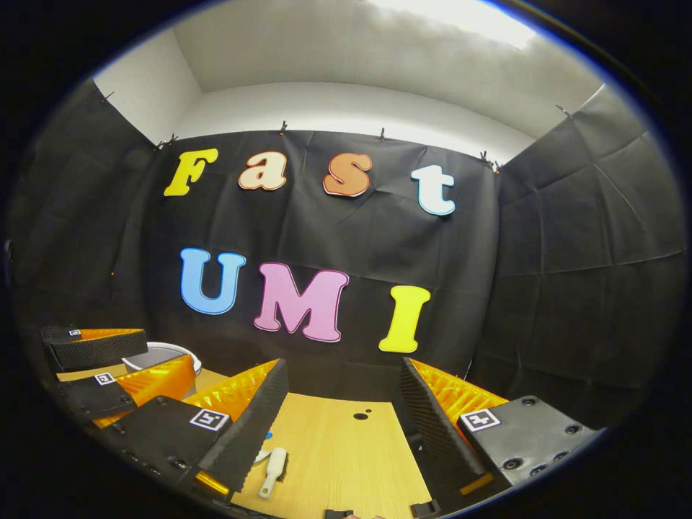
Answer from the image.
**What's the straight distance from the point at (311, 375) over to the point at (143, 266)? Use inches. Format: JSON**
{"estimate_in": 35.2}

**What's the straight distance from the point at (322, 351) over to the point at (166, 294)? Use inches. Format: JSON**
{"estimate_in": 27.3}

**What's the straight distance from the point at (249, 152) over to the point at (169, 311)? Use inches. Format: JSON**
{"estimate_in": 32.2}

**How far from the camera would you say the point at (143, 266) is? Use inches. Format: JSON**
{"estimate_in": 28.9}

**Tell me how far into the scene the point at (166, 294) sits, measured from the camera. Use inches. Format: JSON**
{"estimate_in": 29.1}

